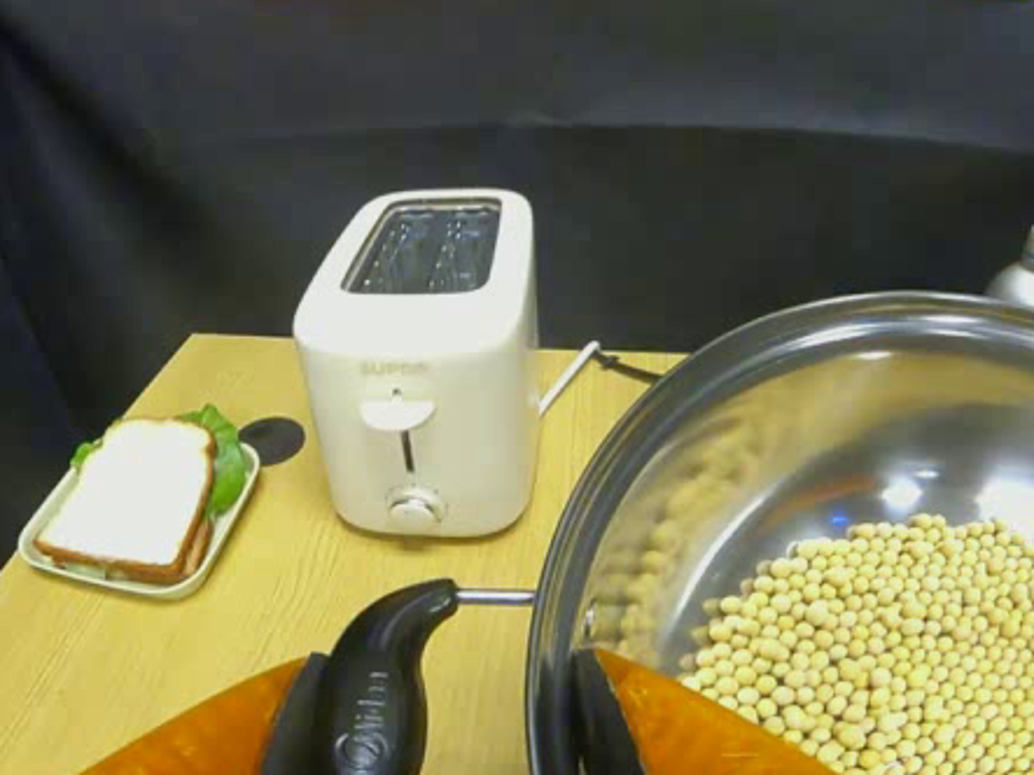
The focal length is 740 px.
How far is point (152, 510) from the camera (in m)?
0.403
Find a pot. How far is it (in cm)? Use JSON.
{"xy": [888, 407], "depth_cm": 20.9}
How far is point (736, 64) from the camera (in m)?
0.569
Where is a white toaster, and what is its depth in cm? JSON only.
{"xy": [421, 302], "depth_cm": 37.9}
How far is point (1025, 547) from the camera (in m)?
0.189
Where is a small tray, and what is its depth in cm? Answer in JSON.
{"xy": [38, 524], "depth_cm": 40.0}
